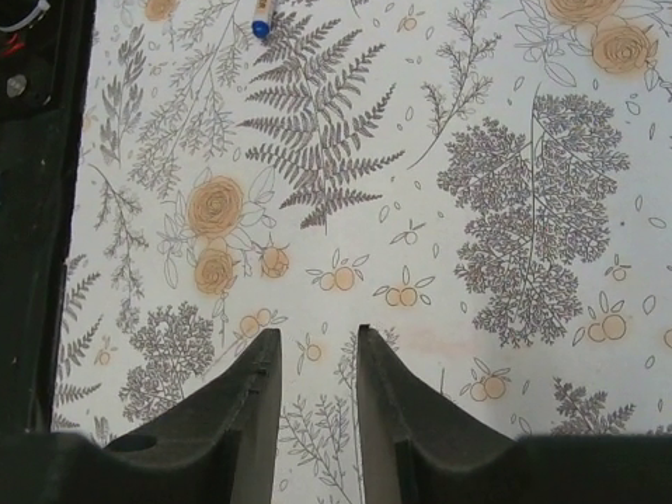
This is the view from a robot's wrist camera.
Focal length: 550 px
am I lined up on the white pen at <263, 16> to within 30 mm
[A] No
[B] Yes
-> [A] No
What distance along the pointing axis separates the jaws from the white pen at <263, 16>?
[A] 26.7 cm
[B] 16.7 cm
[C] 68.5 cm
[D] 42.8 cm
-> [A] 26.7 cm
